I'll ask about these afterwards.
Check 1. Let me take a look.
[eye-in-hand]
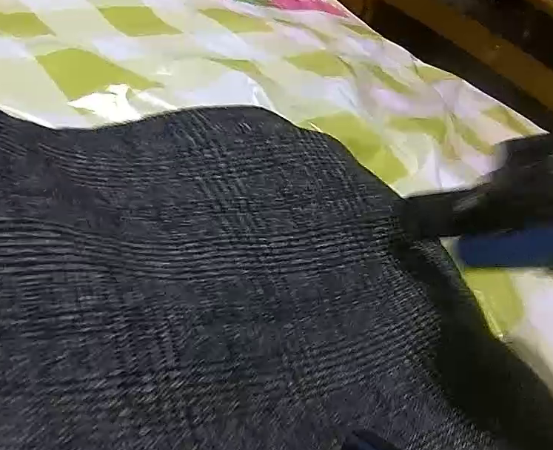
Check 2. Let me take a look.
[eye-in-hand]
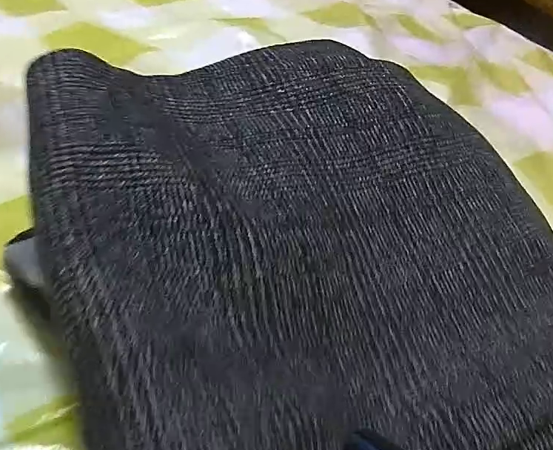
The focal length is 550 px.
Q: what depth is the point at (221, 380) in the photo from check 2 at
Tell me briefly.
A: 13.6 cm or so.
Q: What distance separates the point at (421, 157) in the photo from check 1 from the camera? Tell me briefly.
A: It's 35.2 cm away.
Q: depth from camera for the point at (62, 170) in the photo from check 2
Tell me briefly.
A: I'd say 15.5 cm.
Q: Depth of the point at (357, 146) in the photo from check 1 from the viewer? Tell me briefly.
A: Close to 32.0 cm.
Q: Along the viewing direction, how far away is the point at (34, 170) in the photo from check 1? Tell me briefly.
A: It's roughly 14.3 cm from the lens.
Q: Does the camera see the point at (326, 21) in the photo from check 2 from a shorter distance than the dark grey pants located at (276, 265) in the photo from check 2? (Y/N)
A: N
